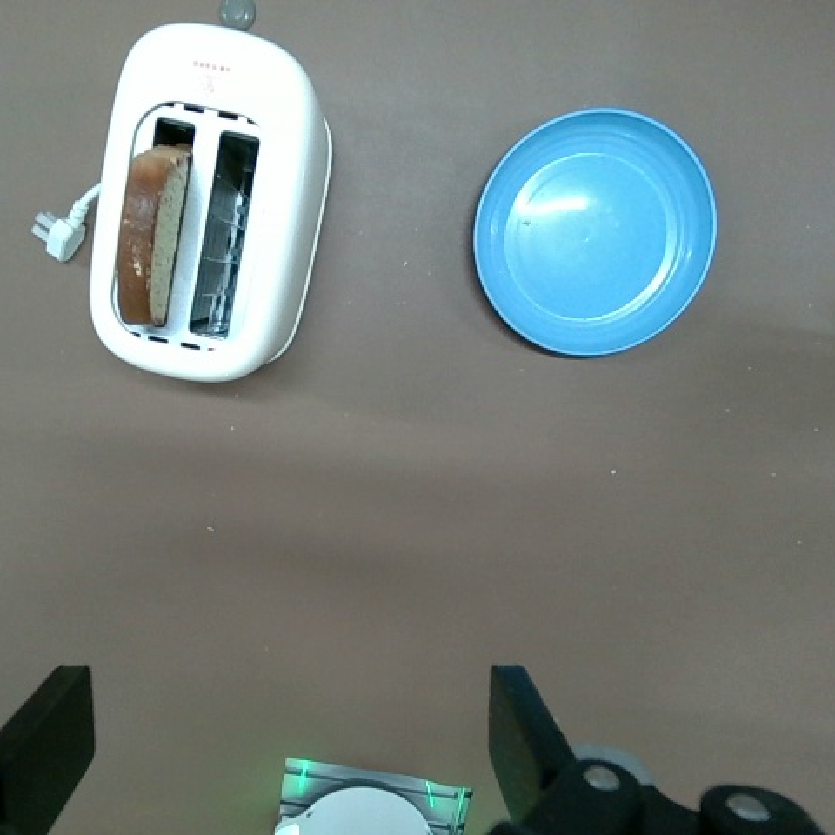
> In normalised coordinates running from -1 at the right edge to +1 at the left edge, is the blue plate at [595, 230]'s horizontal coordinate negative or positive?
Negative.
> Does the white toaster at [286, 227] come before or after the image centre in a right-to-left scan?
After.
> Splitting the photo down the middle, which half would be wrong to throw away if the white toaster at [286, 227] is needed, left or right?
Left.
